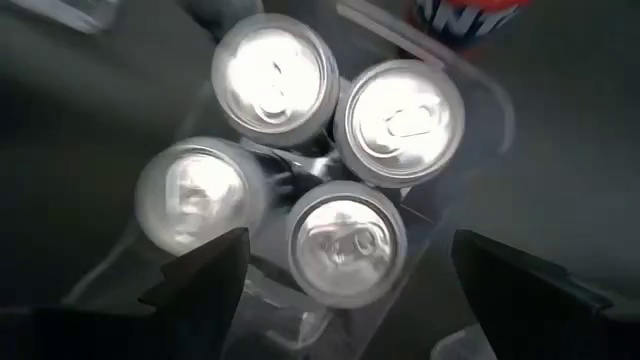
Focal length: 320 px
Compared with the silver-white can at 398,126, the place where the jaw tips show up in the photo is lower.
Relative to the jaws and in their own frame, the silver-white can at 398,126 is 2.5 centimeters right, 2.7 centimeters up and 5.6 centimeters forward.
